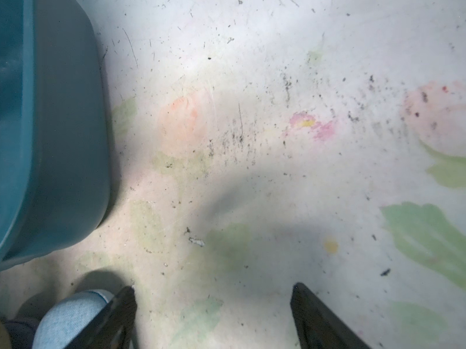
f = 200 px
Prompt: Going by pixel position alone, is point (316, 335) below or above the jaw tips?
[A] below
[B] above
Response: A

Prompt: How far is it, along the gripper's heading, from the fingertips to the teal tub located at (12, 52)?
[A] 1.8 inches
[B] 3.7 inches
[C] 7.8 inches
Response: C

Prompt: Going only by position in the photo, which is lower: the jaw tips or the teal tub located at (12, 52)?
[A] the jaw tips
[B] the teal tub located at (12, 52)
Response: A

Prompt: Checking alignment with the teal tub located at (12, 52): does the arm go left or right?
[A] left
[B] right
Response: A

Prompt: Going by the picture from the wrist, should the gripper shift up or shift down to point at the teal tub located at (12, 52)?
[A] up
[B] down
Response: A

